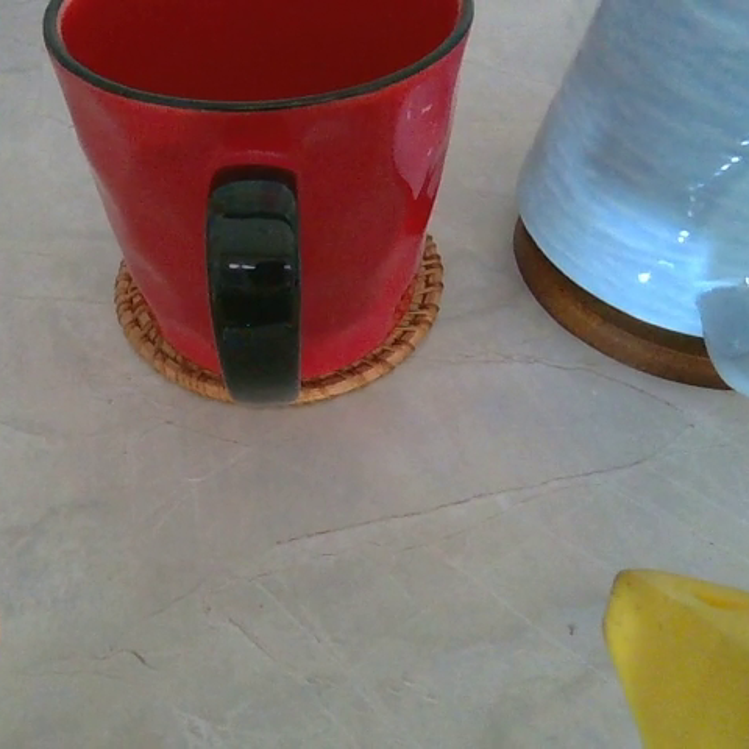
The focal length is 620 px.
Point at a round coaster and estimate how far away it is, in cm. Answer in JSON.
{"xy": [660, 351], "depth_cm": 17.2}
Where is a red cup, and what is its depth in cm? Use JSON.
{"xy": [264, 141], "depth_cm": 10.3}
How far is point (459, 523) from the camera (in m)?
0.152
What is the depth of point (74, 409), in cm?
17.7
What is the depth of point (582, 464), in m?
0.161
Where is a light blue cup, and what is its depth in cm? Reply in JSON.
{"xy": [660, 180], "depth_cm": 14.4}
